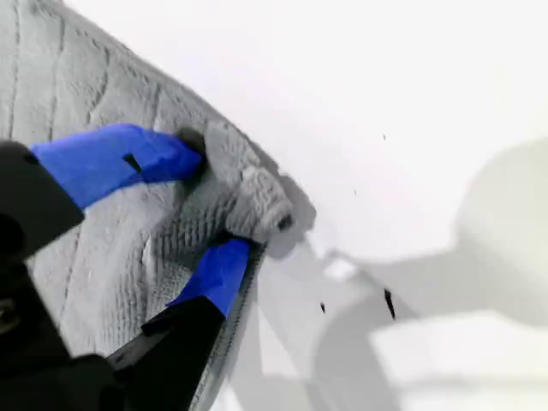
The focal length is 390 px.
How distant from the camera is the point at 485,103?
3.47 inches

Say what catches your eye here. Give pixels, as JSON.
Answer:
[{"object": "towel", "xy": [78, 95]}]

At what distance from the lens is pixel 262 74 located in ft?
0.364

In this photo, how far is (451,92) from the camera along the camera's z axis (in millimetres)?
90

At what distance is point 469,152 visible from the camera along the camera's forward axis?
0.093m

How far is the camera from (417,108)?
9.5 cm

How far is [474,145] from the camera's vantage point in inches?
3.61

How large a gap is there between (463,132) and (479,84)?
0.036 ft

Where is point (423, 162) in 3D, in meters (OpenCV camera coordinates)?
(0.037, -0.011, 0.098)

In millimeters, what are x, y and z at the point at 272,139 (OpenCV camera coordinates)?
(-1, -19, 116)

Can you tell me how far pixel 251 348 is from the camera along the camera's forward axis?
0.148 meters

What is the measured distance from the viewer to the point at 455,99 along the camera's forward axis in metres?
0.091
